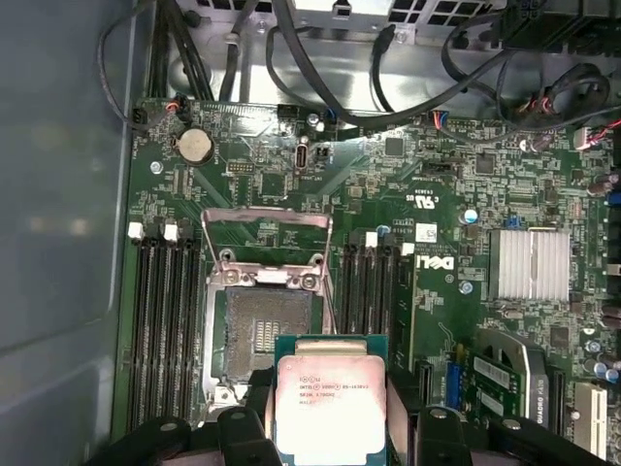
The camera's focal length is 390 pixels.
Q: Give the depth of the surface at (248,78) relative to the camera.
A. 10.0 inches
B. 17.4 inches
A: A
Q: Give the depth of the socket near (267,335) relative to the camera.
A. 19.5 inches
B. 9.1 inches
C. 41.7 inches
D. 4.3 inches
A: B
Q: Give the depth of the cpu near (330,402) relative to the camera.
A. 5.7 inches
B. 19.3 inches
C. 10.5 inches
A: A
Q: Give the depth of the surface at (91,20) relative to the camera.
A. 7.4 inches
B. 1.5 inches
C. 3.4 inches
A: A
